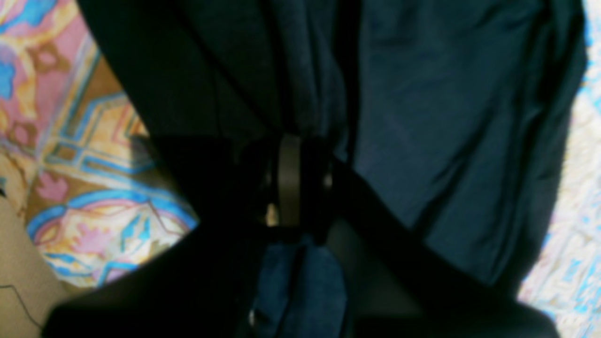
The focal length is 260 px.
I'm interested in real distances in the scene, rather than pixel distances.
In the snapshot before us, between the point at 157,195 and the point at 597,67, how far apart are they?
1.036 feet

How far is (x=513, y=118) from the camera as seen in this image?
163 mm

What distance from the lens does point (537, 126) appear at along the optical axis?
16.5 centimetres

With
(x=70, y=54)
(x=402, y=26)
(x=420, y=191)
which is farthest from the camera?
(x=420, y=191)

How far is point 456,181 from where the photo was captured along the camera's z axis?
0.16 m

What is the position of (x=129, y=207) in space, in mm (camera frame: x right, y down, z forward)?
(-81, 18, 121)

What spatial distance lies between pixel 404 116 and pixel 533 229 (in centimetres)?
13.6

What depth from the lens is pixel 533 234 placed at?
18.1 centimetres

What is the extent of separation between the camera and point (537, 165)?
0.17 m

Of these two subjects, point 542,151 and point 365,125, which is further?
point 542,151

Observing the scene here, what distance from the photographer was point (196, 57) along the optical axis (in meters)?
0.11

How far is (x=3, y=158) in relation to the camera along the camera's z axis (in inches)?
4.10

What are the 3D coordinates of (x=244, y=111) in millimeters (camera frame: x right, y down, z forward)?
(-26, -27, 119)

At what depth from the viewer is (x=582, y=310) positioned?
265 mm

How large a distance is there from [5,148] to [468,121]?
0.23 meters

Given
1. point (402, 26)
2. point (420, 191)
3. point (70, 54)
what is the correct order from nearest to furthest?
point (70, 54) → point (402, 26) → point (420, 191)

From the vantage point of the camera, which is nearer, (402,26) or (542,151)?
(402,26)

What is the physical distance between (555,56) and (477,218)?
11.4cm

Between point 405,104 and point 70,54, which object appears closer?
point 70,54

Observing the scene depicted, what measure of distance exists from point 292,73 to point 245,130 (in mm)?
33

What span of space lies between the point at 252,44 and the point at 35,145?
10.1 centimetres

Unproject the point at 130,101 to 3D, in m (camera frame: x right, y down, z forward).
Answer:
(-0.074, -0.030, 0.112)

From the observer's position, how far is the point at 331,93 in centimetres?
12.7
